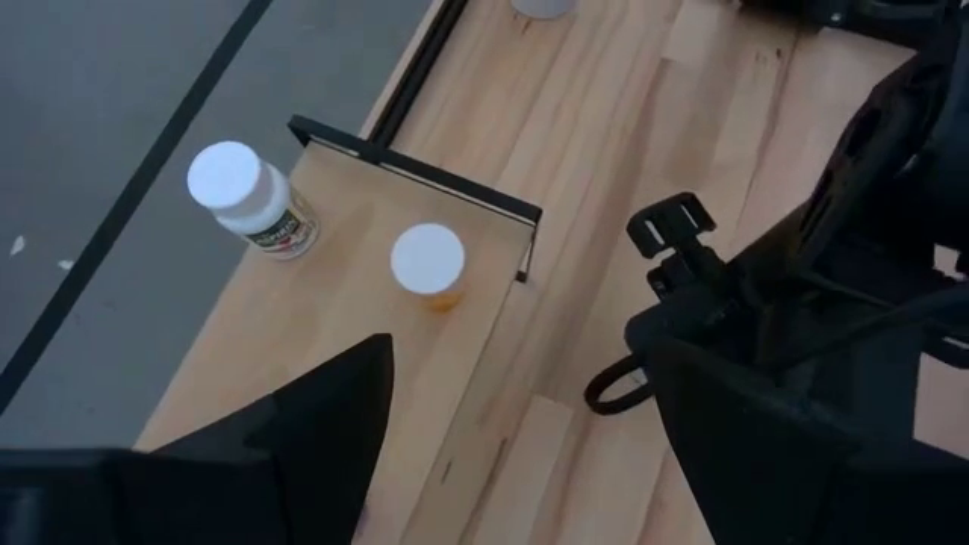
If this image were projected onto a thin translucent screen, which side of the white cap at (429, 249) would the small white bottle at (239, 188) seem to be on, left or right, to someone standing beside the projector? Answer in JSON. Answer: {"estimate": "left"}
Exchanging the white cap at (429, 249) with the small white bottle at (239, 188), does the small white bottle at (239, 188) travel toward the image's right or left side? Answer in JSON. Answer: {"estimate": "right"}
